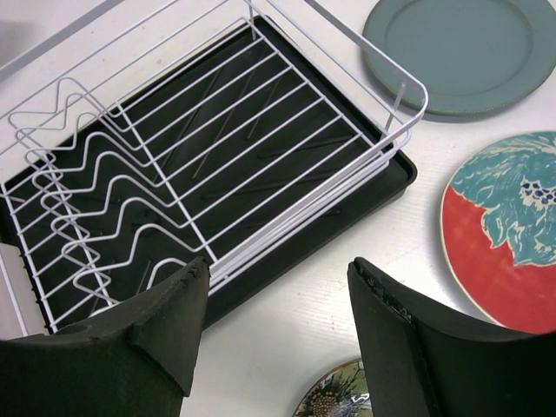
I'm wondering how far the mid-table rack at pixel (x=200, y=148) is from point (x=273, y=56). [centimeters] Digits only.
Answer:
14.2
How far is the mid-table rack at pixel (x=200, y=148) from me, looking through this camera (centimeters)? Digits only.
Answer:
37.9
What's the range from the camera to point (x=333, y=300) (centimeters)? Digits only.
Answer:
34.7
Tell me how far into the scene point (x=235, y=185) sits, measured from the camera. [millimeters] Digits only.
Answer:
361
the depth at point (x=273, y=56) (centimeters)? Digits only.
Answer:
40.6
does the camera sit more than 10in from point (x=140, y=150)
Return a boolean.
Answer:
True
